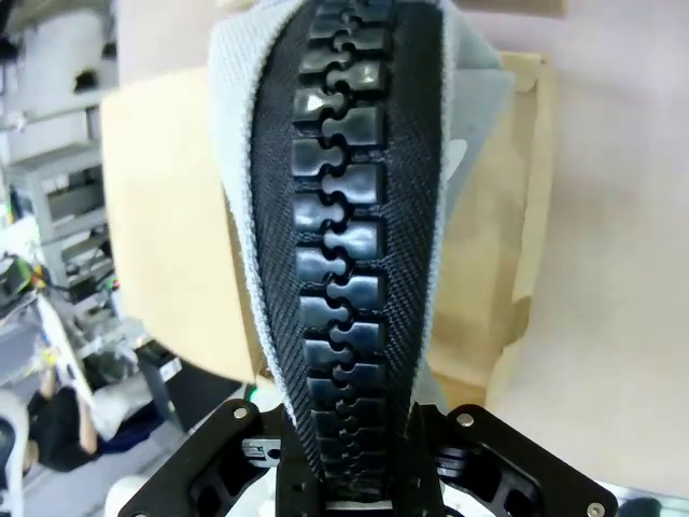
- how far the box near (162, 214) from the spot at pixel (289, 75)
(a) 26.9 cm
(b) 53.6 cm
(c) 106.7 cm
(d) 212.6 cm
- a
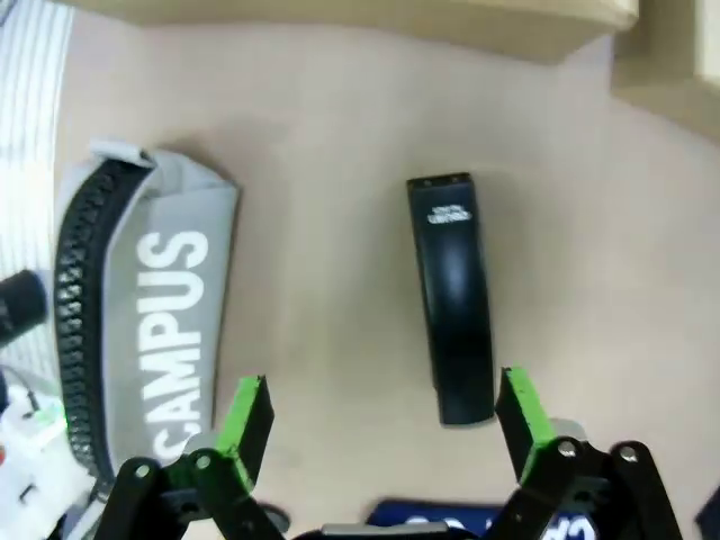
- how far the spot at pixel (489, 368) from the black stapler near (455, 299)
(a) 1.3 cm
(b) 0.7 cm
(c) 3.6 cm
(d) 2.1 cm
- c
